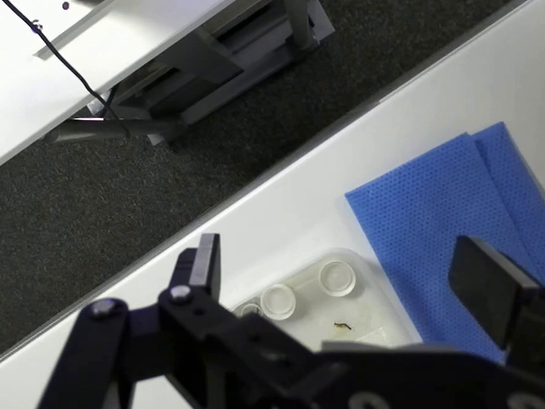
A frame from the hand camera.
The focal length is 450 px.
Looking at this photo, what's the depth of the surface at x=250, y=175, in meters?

1.386 m

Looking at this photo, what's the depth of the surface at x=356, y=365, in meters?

0.093 m

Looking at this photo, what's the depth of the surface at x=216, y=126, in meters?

1.372 m

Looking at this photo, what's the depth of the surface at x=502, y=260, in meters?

0.142 m

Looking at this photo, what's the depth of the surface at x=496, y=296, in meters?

0.139 m

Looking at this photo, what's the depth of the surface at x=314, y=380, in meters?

0.080 m

